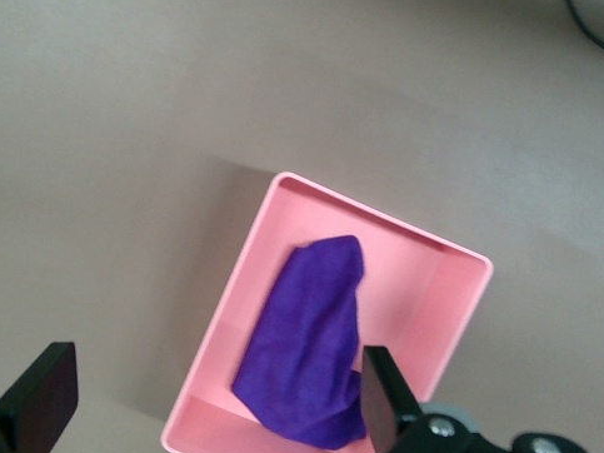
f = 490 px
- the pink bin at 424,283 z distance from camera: 59 cm.
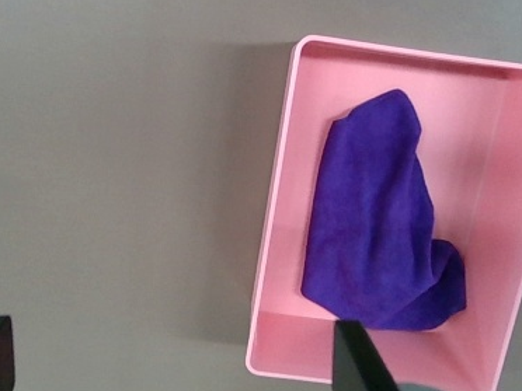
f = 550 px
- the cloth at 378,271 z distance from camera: 56 cm.
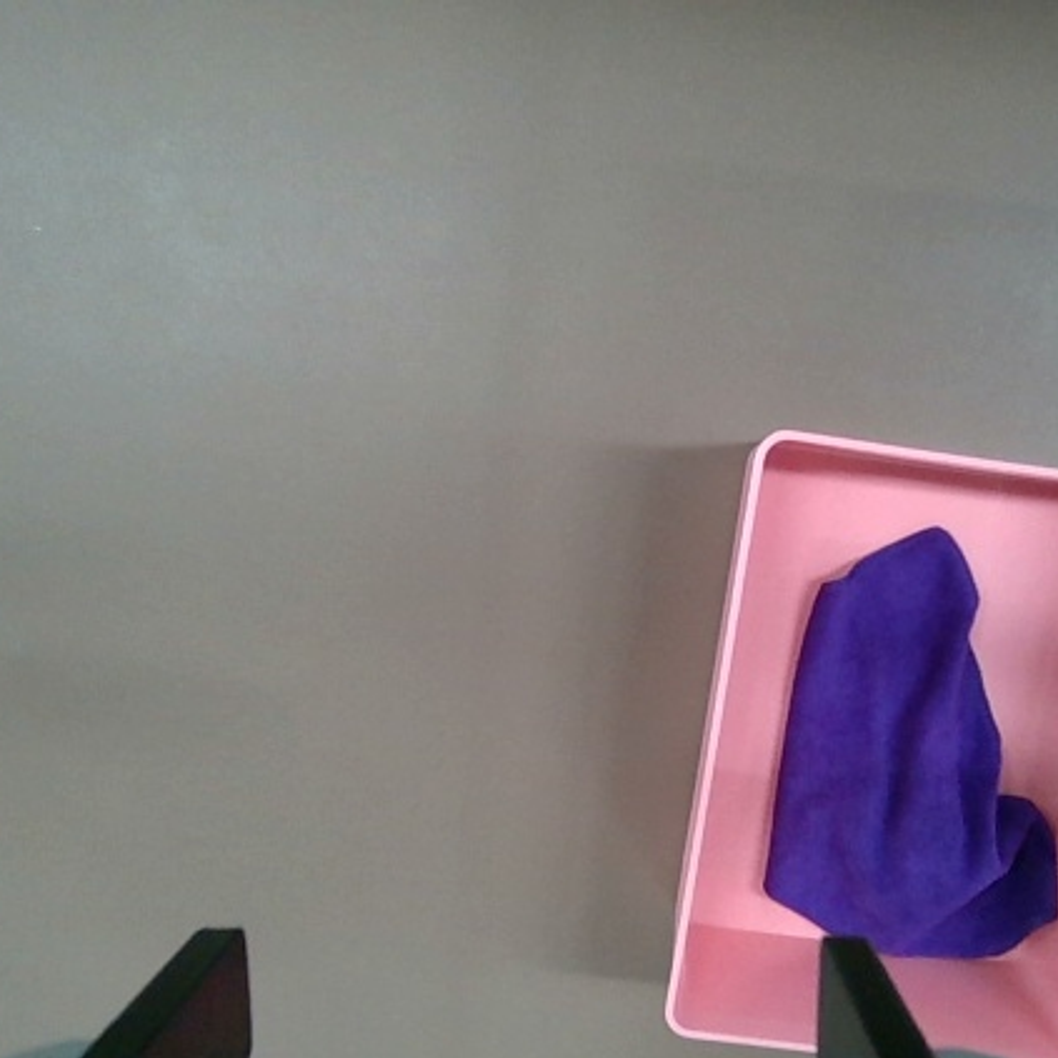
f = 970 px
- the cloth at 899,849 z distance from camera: 56 cm.
